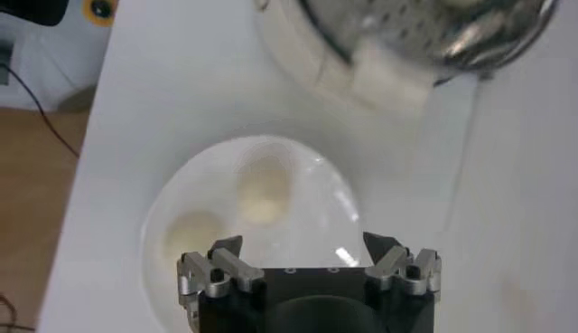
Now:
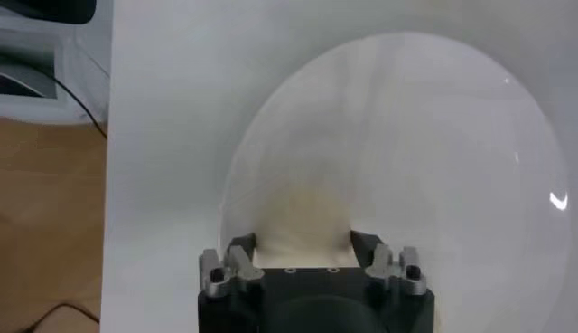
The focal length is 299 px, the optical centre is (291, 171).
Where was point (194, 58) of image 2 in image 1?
[144, 127]
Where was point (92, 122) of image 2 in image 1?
[38, 109]
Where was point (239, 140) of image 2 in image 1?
[165, 181]
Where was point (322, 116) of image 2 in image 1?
[219, 175]
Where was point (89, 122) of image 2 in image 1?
[35, 109]
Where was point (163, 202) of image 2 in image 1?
[107, 212]
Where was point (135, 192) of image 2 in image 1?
[89, 203]
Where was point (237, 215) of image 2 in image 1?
[155, 228]
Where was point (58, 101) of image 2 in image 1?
[9, 87]
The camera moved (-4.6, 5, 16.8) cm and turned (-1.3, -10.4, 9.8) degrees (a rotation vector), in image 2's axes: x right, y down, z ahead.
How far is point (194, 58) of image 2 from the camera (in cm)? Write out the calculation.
Match in image 1: (144, 127)
Lens distortion: small
With the camera's turn undone = (144, 127) rotated by (1.3, 10.4, -9.8) degrees = (201, 143)
Parallax in y = 143 − 58 = 85 px
Pixels from centre = 143 − 171 = -28 px
Depth = (focal length × move down − pixels from centre × move ahead) ÷ parallax = (299 × 5 − (-28) × 16.8) ÷ 85 = (1495 − (-470.4)) ÷ 85 = 1965.4 ÷ 85 = 23.1 cm
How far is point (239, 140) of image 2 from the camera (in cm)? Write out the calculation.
Match in image 1: (165, 181)
Lens distortion: small
With the camera's turn undone = (165, 181) rotated by (1.3, 10.4, -9.8) degrees = (228, 189)
Parallax in y = 189 − 140 = 49 px
Pixels from centre = 189 − 171 = 18 px
Depth = (focal length × move down − pixels from centre × move ahead) ÷ parallax = (299 × 5 − 18 × 16.8) ÷ 49 = (1495 − 302.4) ÷ 49 = 1192.6 ÷ 49 = 24.3 cm
